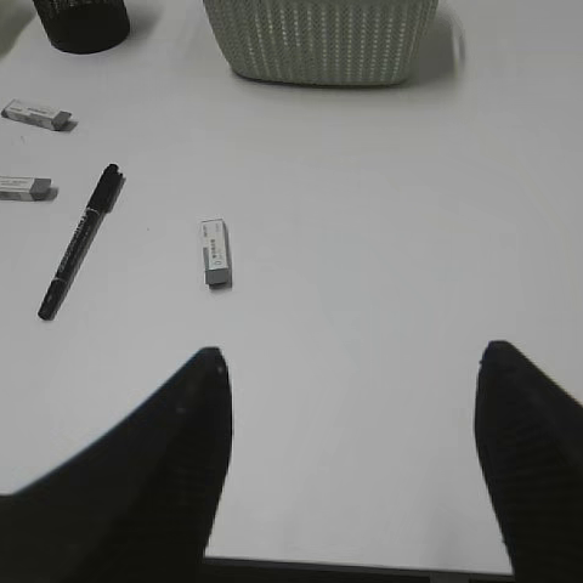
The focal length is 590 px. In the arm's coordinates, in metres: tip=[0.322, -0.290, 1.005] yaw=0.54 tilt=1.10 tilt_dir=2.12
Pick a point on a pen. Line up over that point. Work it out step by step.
Pen: at (79, 242)
Going straight down, the gripper lands: below the picture
Error right in the picture ≈ -0.193 m
Error up in the picture ≈ 0.224 m
Picture right, in the arm's axes = (cos(yaw), sin(yaw)) = (cos(0.54), sin(0.54)) = (0.858, 0.514)
Picture up, in the arm's axes = (-sin(yaw), cos(yaw)) = (-0.514, 0.858)
Move = error right * picture right + error up * picture up = -0.193 * (0.858, 0.514) + 0.224 * (-0.514, 0.858) = (-0.281, 0.093) m
Goal = tip + move = (0.322, -0.290) + (-0.281, 0.093) = (0.041, -0.197) m
Length of the move = sqrt((-0.281)^2 + 0.093^2) = 0.296 m
Lined up before the move (within 0.02 m)? 0.296 >= 0.02, so no
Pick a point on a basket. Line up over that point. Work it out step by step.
Basket: at (326, 37)
Going straight down, the gripper lands: below the picture
Error right in the picture ≈ -0.022 m
Error up in the picture ≈ 0.401 m
Picture right, in the arm's axes = (cos(yaw), sin(yaw)) = (cos(0.54), sin(0.54)) = (0.858, 0.514)
Picture up, in the arm's axes = (-sin(yaw), cos(yaw)) = (-0.514, 0.858)
Move = error right * picture right + error up * picture up = -0.022 * (0.858, 0.514) + 0.401 * (-0.514, 0.858) = (-0.225, 0.333) m
Goal = tip + move = (0.322, -0.290) + (-0.225, 0.333) = (0.097, 0.043) m
Length of the move = sqrt((-0.225)^2 + 0.333^2) = 0.402 m
Lined up before the move (within 0.02 m)? 0.402 >= 0.02, so no
